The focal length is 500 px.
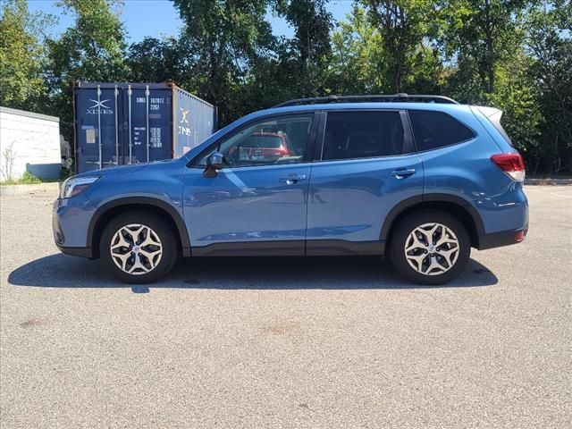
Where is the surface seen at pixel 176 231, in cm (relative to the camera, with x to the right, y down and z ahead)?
(-117, 18, 535)

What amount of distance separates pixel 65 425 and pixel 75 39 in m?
26.8

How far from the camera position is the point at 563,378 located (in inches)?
128

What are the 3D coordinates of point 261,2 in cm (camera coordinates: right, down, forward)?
(-121, -1048, 2477)

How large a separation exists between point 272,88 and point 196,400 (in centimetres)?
2292

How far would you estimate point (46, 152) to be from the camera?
18953mm

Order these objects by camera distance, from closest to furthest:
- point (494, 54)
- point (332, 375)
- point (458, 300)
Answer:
point (332, 375)
point (458, 300)
point (494, 54)

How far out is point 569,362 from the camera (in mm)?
3486

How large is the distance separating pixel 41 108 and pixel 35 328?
84.8ft

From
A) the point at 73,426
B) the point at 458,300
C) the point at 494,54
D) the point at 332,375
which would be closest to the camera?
the point at 73,426

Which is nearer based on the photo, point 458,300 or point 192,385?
point 192,385

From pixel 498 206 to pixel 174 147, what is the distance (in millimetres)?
9340

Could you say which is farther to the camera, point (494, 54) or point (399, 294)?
point (494, 54)

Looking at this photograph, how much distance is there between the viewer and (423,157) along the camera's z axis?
17.1 feet

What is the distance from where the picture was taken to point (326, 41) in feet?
85.4

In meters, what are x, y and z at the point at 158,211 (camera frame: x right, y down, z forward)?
(-1.36, -0.03, 5.35)

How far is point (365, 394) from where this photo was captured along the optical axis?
10.1ft

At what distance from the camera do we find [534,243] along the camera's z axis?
743 centimetres

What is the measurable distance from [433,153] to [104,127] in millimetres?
9729

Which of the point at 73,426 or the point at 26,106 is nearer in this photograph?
the point at 73,426

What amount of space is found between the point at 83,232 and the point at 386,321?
3.22m

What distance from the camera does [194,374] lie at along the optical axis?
3355 mm

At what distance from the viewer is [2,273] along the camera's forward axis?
5.82m
